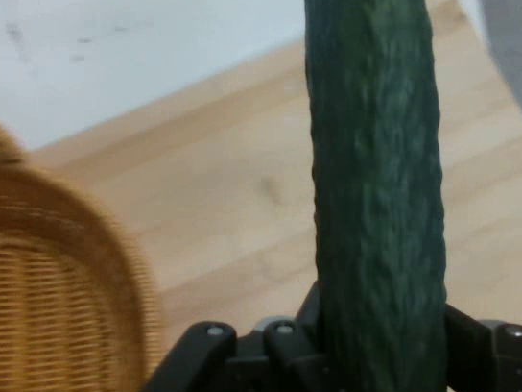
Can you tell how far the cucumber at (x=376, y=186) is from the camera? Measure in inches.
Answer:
5.2 inches
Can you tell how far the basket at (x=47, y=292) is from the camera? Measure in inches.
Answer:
16.0 inches
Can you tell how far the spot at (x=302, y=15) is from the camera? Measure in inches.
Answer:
17.9 inches
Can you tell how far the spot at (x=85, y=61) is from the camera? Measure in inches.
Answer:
17.9 inches
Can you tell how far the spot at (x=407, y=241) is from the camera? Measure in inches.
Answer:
5.2 inches
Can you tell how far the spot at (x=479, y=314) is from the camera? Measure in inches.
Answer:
15.5 inches
